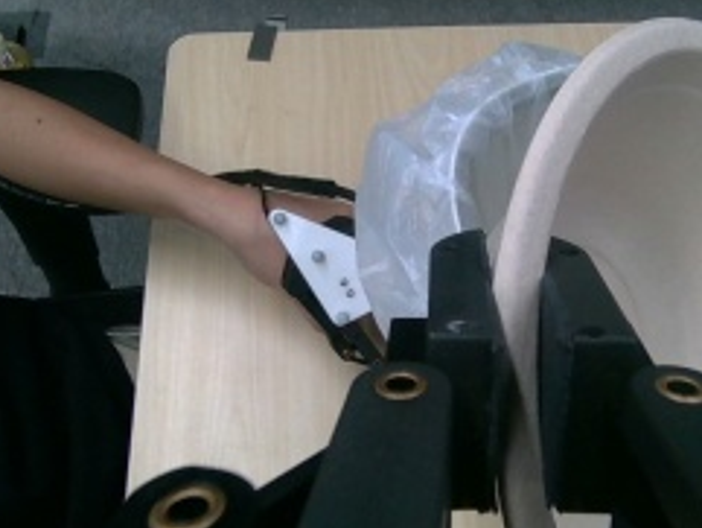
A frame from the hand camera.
Estimate depth: point [484, 363]. Use cm.
7.3 cm.
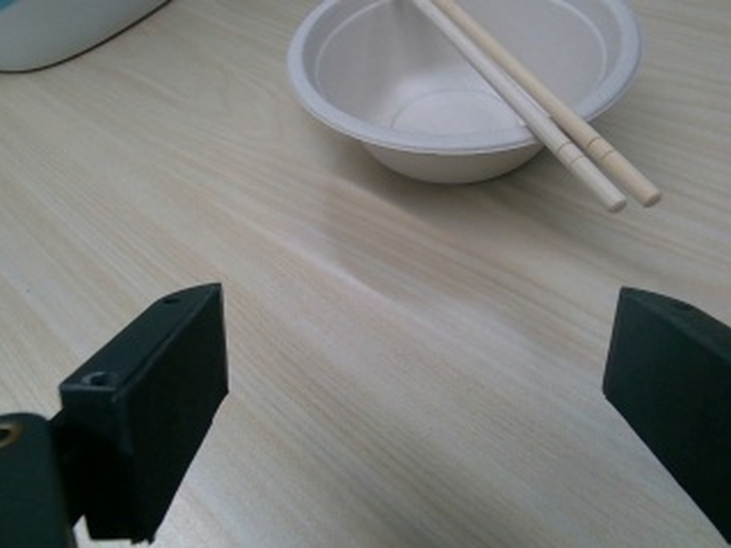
Estimate depth: point [325, 46]. Use cm.
21.0 cm.
